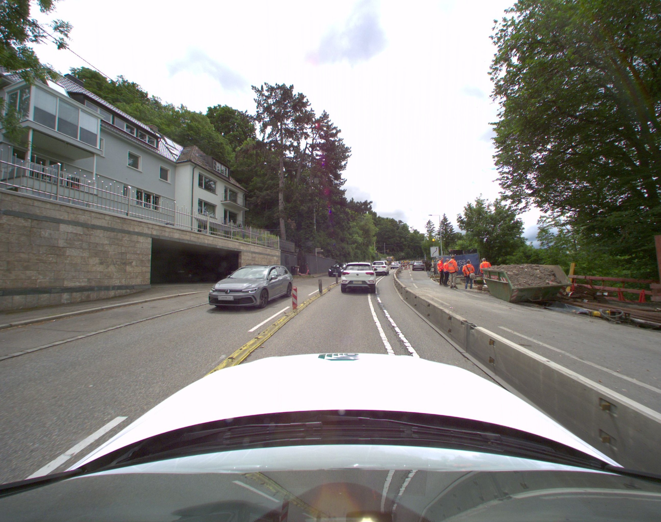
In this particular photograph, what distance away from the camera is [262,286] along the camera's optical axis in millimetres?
8360

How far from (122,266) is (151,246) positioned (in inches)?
59.1

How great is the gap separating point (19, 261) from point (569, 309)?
663 inches

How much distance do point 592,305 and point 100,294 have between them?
1650 centimetres

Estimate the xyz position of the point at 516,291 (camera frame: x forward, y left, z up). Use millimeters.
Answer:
(9203, -6733, -1168)

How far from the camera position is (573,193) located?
1280 cm

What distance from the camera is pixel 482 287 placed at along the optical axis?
44.1 feet

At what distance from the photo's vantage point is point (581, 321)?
21.0ft

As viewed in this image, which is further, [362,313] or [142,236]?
[142,236]

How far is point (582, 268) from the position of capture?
17.5 m

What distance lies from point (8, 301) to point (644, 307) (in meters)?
18.2

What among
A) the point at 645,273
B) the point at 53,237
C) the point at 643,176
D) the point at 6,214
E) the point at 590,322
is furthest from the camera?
the point at 645,273

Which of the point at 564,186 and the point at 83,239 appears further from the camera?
the point at 564,186

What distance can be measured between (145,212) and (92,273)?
17.7m

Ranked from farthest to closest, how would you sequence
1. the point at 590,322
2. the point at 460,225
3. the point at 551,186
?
the point at 460,225
the point at 551,186
the point at 590,322

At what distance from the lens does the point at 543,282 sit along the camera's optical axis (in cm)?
898

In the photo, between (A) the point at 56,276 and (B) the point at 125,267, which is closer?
(A) the point at 56,276

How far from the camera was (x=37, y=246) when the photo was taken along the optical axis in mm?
7502

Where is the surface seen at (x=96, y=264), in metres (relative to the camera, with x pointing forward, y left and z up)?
(8.94, 8.62, -0.17)

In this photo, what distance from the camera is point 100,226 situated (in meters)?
9.08

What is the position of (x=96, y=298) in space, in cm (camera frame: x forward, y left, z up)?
(882, 852, -136)

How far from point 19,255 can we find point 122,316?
367 cm

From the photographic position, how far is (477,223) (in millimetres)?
25337
